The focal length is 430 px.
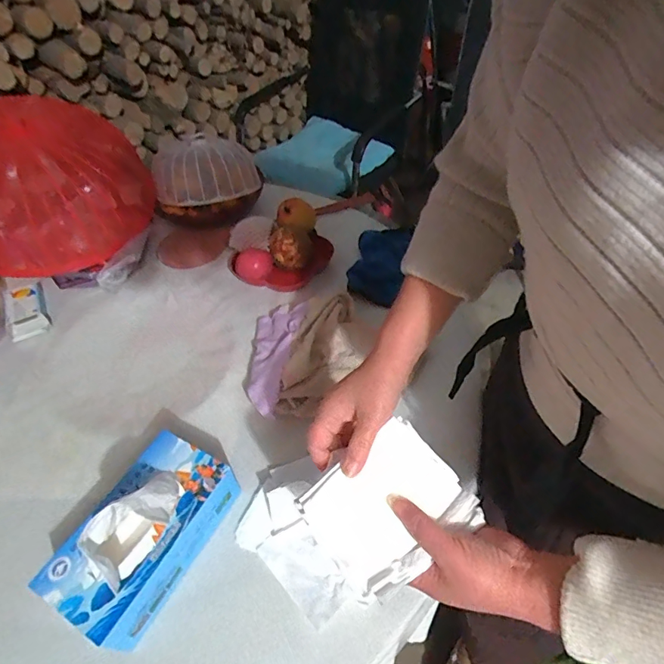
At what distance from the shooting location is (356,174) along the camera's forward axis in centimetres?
137.3

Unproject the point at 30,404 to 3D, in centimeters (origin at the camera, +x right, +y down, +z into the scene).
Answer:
(-47.7, 11.5, 68.6)

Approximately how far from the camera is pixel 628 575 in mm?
299

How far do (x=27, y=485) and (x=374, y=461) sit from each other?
49.9 cm

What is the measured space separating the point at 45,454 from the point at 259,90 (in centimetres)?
135.0

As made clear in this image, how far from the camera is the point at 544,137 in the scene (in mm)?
247

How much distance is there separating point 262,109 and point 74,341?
1.170 meters

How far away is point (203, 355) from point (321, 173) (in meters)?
0.928

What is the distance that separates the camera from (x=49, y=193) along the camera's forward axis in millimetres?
846

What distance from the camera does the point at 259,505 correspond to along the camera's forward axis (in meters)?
0.583

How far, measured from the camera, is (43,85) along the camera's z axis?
0.992 metres

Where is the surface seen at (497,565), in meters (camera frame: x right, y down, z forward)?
(0.131, 0.185, 0.344)

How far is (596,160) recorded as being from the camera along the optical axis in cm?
21.6

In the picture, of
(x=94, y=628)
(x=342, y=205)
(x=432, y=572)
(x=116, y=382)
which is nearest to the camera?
(x=432, y=572)

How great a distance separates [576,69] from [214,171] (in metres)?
0.840

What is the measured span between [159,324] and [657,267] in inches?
30.60

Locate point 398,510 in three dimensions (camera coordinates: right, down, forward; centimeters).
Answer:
(5.9, 16.0, 38.9)

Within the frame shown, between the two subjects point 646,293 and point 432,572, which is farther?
point 432,572

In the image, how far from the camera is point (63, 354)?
74.8 cm

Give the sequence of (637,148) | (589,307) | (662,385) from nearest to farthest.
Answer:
1. (637,148)
2. (662,385)
3. (589,307)

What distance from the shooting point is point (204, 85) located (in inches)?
53.64

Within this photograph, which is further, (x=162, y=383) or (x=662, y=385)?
(x=162, y=383)

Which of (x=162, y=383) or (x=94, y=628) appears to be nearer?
(x=94, y=628)
